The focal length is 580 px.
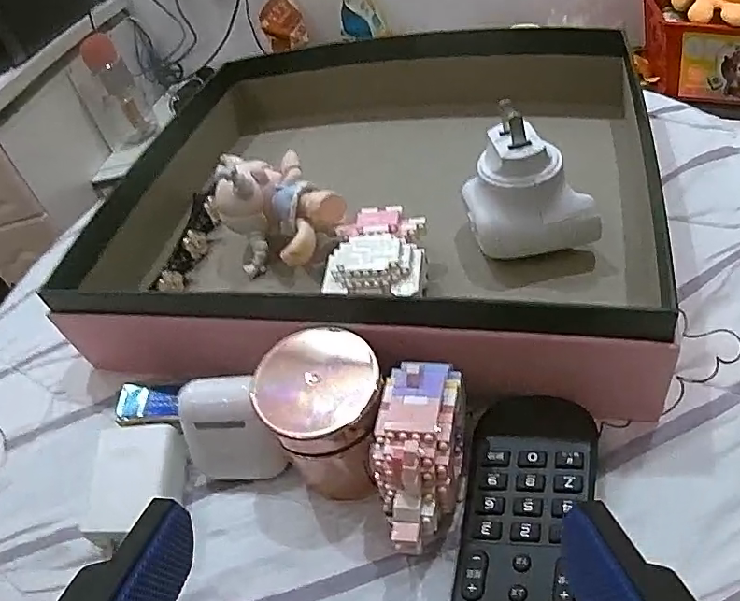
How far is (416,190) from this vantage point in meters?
0.324

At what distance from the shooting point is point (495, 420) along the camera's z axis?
204 millimetres

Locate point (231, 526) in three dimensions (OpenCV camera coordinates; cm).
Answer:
(-5.6, 8.9, 21.2)

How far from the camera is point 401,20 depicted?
3.748 feet

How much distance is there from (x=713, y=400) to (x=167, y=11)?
138.4 centimetres

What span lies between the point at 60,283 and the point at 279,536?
0.572ft

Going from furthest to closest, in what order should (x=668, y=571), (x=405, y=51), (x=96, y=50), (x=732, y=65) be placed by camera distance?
(x=96, y=50), (x=732, y=65), (x=405, y=51), (x=668, y=571)

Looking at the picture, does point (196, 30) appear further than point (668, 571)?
Yes

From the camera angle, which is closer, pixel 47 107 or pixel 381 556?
pixel 381 556

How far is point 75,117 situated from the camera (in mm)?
1080

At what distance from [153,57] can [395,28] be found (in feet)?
1.974

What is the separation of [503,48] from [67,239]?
343mm

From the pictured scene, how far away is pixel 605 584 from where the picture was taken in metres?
0.085

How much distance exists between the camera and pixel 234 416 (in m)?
0.212

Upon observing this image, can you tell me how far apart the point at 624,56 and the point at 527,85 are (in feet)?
0.224

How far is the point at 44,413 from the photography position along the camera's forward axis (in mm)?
278

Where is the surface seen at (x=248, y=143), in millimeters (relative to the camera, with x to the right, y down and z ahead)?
(-90, -118, 413)

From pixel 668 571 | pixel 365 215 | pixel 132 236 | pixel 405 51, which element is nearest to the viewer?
pixel 668 571

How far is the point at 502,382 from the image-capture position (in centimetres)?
20.6

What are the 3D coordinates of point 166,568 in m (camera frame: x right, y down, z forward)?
(-0.039, 0.050, 0.095)

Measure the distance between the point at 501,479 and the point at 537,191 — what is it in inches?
4.86

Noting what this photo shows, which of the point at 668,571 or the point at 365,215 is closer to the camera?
the point at 668,571

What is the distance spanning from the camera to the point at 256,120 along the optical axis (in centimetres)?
42.3
